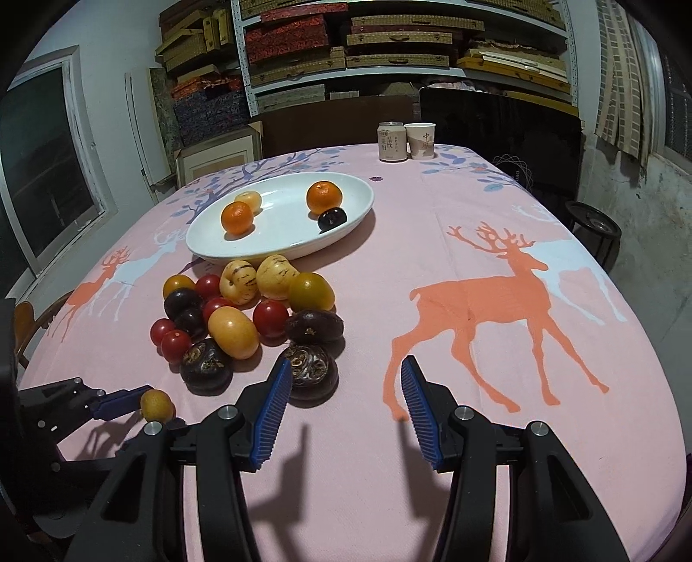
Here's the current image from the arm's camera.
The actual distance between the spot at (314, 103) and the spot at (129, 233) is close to 45 inches.
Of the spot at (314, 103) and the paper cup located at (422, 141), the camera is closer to the paper cup located at (422, 141).
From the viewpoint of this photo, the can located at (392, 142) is 20 inches away.
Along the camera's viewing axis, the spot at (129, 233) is 17 inches out.
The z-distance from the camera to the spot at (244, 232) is 13 inches.
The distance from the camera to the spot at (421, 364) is 7 inches.
